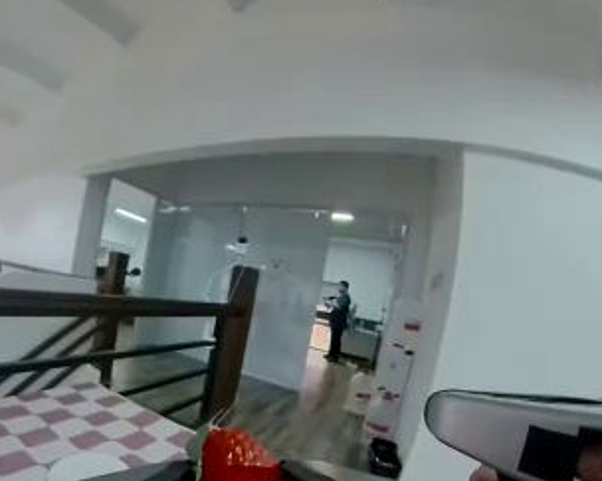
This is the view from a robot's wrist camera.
Q1. Farther one, the plate or the point at (240, 185)? Return JSON.
A1. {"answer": "point at (240, 185)"}

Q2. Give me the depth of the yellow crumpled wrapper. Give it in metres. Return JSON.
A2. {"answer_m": null}

